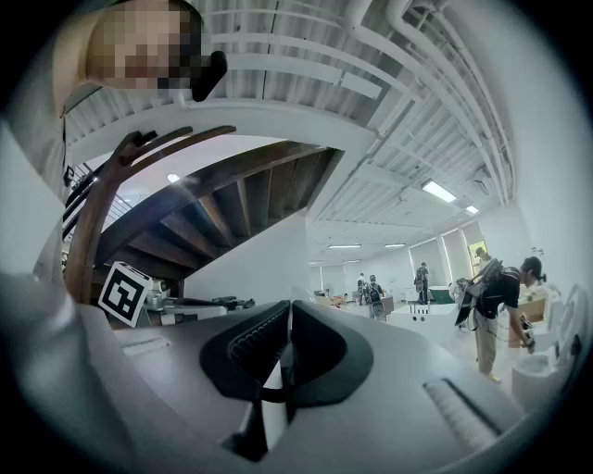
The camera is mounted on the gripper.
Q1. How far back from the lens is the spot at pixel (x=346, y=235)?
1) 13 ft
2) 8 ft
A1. 1

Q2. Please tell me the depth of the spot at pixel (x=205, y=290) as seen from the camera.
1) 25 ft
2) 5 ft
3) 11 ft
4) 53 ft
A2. 2

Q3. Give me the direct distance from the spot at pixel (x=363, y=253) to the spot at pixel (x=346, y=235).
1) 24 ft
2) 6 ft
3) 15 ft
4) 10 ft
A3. 2

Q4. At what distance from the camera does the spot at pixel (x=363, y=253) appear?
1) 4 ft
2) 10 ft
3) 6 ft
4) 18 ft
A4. 4

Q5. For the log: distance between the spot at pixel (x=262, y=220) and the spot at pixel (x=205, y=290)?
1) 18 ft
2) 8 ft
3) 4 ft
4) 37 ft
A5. 3

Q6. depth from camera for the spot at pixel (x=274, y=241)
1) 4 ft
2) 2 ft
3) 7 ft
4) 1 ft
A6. 3

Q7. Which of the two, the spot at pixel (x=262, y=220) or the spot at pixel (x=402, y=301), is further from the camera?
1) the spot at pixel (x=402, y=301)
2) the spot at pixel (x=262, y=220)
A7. 1

